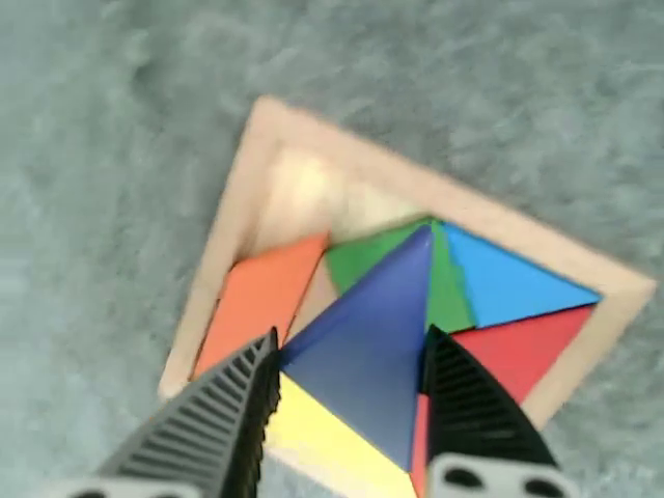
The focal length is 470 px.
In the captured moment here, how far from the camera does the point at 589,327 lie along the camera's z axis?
0.131m

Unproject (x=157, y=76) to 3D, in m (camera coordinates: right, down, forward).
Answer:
(-0.041, -0.042, 0.119)

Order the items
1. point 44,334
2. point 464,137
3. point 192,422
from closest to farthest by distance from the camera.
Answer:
1. point 192,422
2. point 464,137
3. point 44,334

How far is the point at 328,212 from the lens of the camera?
0.421 ft

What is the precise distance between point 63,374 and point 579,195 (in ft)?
0.567

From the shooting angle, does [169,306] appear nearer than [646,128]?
No

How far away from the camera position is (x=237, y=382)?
0.315 ft

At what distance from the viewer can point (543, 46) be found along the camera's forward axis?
105mm

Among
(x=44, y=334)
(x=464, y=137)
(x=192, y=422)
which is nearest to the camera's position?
(x=192, y=422)

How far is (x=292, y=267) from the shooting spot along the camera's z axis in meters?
0.136

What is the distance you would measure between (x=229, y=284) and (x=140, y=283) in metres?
0.029

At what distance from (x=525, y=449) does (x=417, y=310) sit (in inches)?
1.48

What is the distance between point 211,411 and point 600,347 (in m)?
0.109

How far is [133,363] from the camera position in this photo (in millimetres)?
161

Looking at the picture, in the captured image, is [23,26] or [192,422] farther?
[23,26]

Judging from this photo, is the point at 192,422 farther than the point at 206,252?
No

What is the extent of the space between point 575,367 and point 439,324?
42mm

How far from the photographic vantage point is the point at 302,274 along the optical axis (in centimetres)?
13.6

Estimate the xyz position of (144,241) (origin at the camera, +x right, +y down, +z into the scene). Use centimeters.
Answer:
(-5.2, -0.1, 14.0)

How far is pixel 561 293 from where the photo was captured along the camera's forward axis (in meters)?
0.126

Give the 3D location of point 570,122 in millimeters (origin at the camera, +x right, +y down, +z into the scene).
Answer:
(58, -28, 111)

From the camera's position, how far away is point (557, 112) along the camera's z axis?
0.363 feet

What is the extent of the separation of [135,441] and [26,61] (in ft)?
0.330
